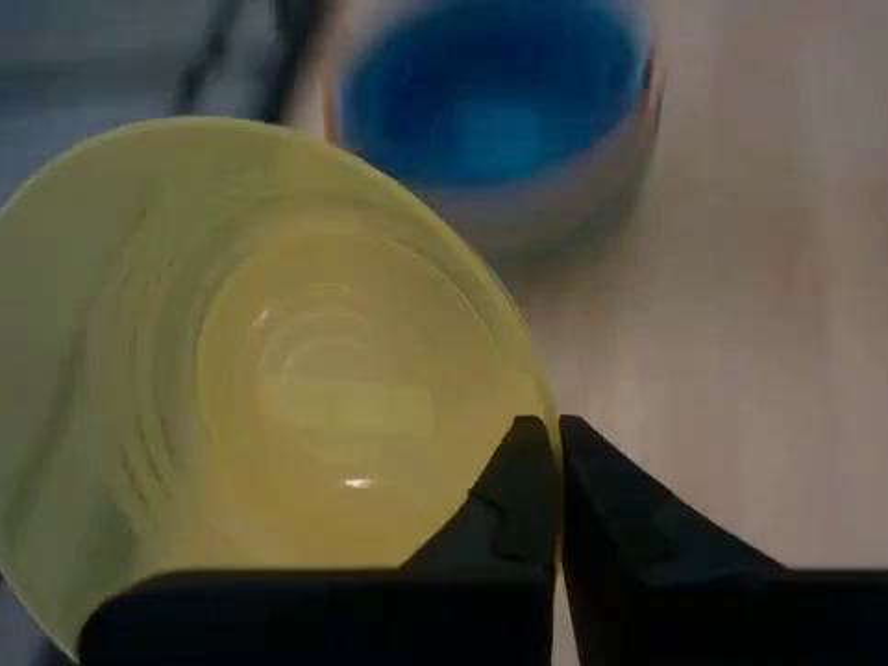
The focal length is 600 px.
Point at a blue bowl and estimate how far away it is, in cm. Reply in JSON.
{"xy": [494, 84], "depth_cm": 32.3}
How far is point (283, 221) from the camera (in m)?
0.131
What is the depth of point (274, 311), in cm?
14.2
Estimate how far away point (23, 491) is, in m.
0.132
